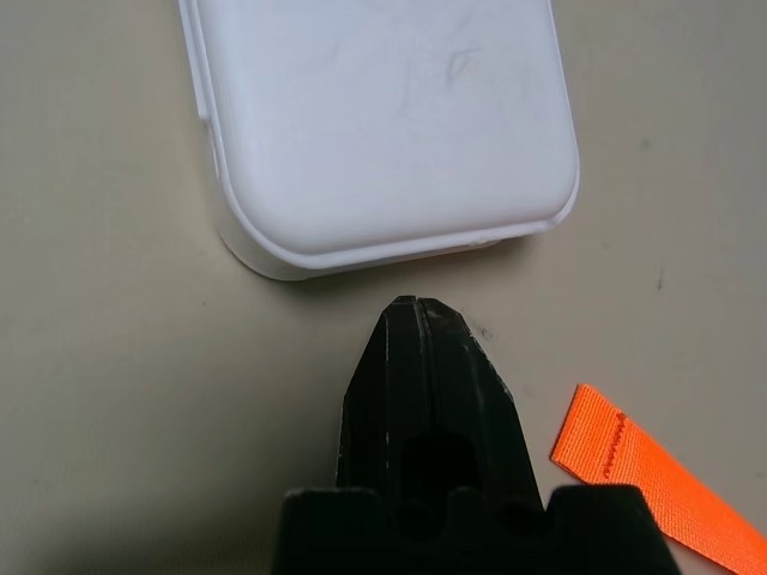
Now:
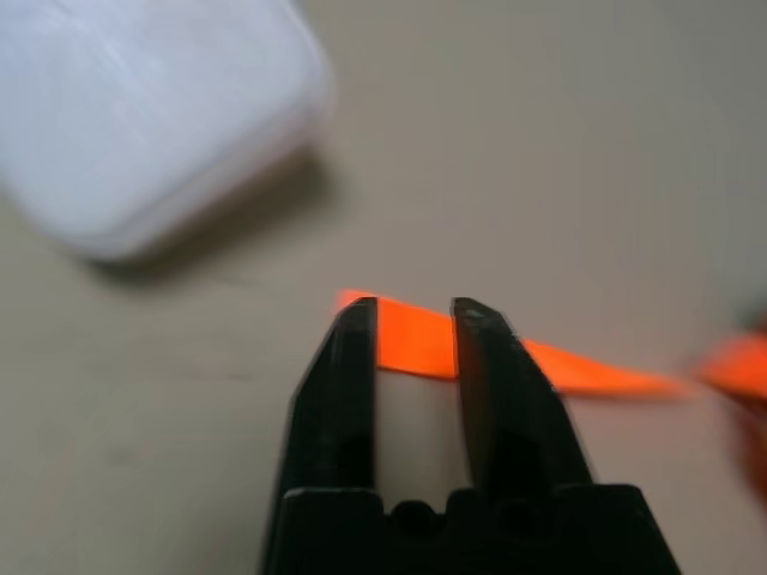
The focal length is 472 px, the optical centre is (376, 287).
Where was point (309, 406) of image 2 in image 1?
on the gripper
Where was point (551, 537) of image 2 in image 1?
on the gripper
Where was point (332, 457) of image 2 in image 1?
on the gripper
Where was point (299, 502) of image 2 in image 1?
on the gripper
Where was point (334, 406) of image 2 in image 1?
on the gripper
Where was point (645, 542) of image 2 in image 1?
on the gripper
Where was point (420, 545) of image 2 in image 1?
on the gripper
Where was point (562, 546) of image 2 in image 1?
on the gripper
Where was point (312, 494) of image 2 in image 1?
on the gripper
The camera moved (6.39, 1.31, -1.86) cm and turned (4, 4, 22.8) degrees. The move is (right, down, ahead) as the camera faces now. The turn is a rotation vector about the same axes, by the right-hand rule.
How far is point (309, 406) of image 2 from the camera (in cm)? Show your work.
Match in image 1: it moves with the camera, so can't triangulate
Depth by eye ≈ 8.8 cm
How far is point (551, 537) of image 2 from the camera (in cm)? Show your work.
Match in image 1: it moves with the camera, so can't triangulate
Depth by eye ≈ 5.8 cm
